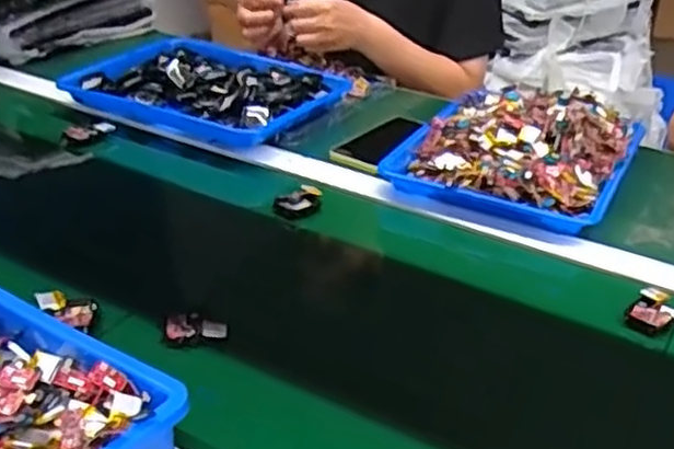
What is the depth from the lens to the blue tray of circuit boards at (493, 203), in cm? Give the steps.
Edge pixels: (383, 157), (617, 191)
True span across the line of sight ≈ 27.8 cm
Apparent span = √((617 - 383)² + (191 - 157)²) = 236 px
Focal length ≈ 750 px
Depth = focal length · true span / apparent span = 750 · 27.8 / 236 = 88.3 cm
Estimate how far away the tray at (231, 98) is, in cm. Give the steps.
Edge pixels: (58, 81), (351, 87)
True span across the line of sight ≈ 38.2 cm
Apparent span = √((351 - 58)² + (87 - 81)²) = 293 px
Depth = focal length · true span / apparent span = 750 · 38.2 / 293 = 97.8 cm
